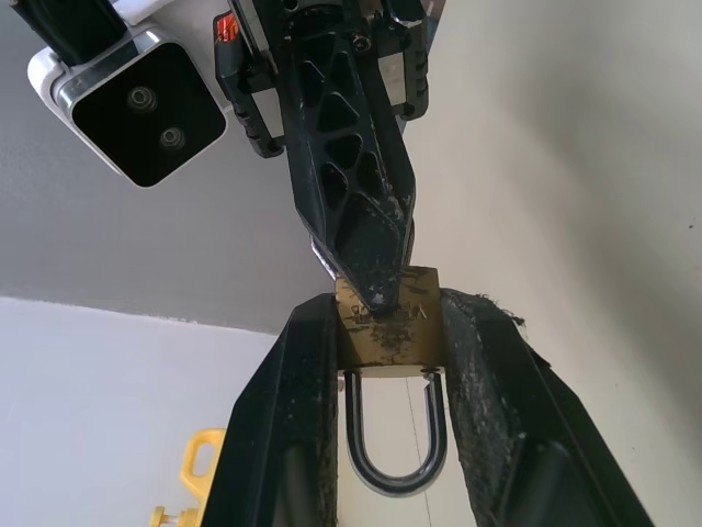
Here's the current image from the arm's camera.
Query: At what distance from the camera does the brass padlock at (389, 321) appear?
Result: Approx. 9.1cm.
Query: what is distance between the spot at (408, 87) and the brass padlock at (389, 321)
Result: Approx. 8.1cm.
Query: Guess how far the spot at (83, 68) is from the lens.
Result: Approx. 12.6cm.
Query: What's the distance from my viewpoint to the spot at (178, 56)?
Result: Approx. 13.2cm.
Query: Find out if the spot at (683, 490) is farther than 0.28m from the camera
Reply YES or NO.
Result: NO.
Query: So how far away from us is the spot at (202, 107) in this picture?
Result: Approx. 14.6cm.
